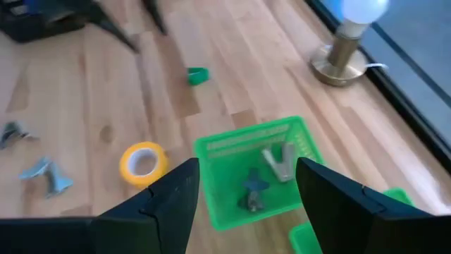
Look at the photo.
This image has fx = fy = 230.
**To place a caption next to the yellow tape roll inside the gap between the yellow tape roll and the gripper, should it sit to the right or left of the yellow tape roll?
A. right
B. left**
A.

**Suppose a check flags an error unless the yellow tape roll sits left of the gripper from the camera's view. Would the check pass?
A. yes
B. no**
A.

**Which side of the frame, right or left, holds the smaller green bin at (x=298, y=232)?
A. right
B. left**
A.

